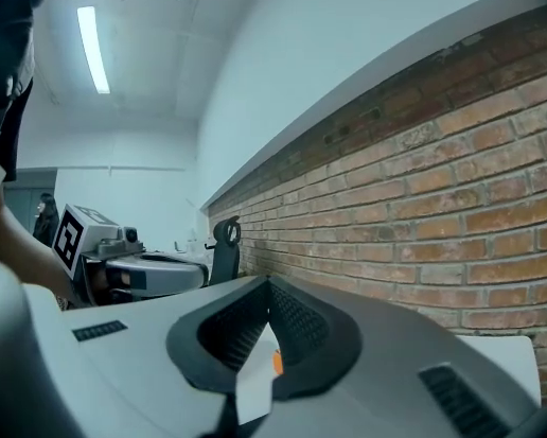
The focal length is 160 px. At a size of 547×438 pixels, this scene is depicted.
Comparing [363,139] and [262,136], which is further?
[262,136]

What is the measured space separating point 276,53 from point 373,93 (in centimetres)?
47.8

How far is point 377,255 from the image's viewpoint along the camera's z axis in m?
0.425

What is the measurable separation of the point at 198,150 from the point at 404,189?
103.70 inches

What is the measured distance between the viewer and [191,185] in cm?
240.7

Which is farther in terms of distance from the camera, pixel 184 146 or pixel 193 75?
pixel 184 146

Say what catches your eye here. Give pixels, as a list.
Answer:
- orange packet (277, 362)

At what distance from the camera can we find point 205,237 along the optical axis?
2.383m

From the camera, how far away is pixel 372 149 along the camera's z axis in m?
0.405

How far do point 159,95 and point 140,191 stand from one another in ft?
4.892

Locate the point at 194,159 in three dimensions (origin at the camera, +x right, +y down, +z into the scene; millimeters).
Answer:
(-1331, -983, 2429)

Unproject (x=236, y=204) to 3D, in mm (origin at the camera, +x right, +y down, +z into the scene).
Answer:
(-307, -123, 1328)

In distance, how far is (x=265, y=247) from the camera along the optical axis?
3.166 feet

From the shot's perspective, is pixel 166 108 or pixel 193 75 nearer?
pixel 193 75

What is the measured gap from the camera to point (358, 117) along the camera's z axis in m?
0.419

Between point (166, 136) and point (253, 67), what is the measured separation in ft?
7.529

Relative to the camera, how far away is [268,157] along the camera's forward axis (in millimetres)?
778

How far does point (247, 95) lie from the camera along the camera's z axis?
74.9 cm
